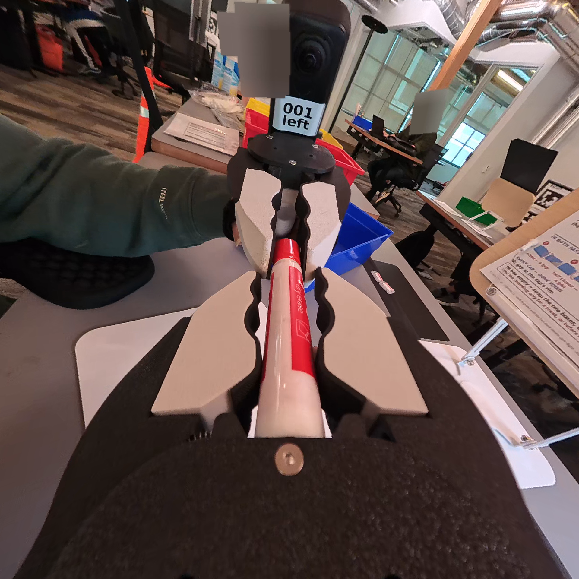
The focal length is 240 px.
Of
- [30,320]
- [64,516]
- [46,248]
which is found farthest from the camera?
[46,248]

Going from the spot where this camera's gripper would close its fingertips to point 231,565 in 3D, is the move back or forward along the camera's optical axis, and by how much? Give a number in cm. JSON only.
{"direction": "back", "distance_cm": 10.7}

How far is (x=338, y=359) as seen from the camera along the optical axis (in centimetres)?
7.6

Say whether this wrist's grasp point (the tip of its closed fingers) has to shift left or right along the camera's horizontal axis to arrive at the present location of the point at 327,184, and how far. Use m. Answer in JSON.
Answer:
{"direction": "right", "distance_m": 0.030}

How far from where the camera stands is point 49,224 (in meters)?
0.274

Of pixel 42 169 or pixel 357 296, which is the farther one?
pixel 42 169

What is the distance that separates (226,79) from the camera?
129.1 cm

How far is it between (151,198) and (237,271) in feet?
0.580

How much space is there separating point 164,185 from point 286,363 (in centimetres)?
29.1

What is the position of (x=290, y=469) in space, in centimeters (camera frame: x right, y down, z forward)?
(0.0, 3.9, 5.2)

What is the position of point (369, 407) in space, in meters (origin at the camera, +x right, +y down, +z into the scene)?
(0.021, 0.031, 0.064)

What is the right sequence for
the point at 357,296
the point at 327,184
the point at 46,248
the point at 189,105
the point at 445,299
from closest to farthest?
the point at 357,296
the point at 327,184
the point at 46,248
the point at 189,105
the point at 445,299

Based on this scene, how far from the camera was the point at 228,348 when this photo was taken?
0.262 feet

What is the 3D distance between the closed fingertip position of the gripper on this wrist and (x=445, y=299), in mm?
2602

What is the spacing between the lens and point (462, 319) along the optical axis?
88.22 inches

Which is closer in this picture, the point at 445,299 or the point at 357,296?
the point at 357,296

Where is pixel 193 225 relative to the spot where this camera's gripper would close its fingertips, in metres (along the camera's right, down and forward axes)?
(-0.114, -0.067, 0.144)

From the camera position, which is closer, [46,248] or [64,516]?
[64,516]

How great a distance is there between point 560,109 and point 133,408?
6.043 meters

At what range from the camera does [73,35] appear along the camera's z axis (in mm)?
2911

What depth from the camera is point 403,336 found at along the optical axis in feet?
0.278

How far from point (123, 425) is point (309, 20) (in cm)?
21.2

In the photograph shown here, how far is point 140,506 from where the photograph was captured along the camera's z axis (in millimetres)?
43

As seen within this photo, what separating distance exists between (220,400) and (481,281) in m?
0.457

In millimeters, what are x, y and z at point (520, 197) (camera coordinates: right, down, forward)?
(1516, -604, 1598)

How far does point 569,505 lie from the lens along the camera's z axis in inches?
13.17

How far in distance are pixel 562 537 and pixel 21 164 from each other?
2.463ft
